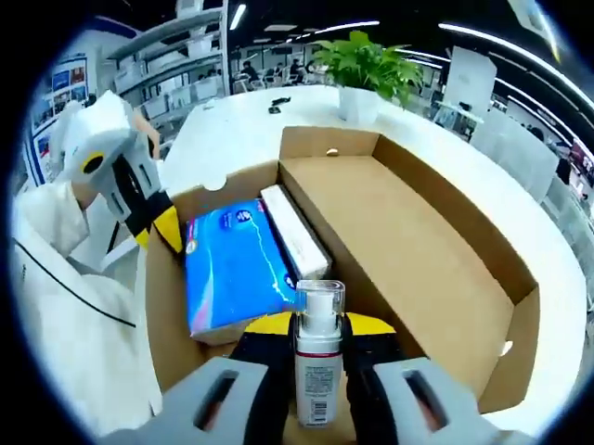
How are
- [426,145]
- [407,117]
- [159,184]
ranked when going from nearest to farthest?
[159,184] < [426,145] < [407,117]

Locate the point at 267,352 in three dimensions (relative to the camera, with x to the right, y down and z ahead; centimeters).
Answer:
(-1.8, 5.3, 6.8)

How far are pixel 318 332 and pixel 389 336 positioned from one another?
0.037m

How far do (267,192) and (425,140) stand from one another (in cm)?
66.3

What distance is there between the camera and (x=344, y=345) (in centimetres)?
8.8

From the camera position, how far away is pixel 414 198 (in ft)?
0.702

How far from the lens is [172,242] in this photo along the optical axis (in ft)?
0.557

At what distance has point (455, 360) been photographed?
0.078 meters

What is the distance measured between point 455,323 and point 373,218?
0.114 metres

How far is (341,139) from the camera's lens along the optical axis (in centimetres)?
25.3

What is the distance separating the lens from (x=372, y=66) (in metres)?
0.416

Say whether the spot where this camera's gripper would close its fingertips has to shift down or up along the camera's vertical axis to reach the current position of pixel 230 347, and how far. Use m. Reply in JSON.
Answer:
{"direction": "down", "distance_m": 0.065}

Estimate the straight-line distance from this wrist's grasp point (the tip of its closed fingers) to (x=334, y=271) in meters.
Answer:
0.038

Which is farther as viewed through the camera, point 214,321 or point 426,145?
point 426,145

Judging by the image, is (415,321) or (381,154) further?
(381,154)

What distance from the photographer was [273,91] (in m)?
1.221

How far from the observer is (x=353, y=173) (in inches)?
8.84

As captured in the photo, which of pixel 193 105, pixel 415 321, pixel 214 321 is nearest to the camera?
pixel 415 321

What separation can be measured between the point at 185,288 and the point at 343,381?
0.186m

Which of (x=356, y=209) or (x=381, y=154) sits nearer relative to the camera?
(x=356, y=209)

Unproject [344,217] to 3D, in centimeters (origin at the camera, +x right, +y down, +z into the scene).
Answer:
(2.7, -0.7, 16.0)

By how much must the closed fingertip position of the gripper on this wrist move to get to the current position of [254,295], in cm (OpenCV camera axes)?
(-5.6, -0.1, 1.4)

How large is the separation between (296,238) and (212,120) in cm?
83.0

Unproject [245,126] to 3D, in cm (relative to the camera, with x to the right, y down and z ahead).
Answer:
(-23.0, -34.7, 58.8)

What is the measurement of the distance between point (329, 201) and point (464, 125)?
4.572 meters

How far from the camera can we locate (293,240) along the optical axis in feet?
0.556

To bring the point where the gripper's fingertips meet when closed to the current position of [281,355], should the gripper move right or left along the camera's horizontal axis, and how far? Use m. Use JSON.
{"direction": "left", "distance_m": 0.024}
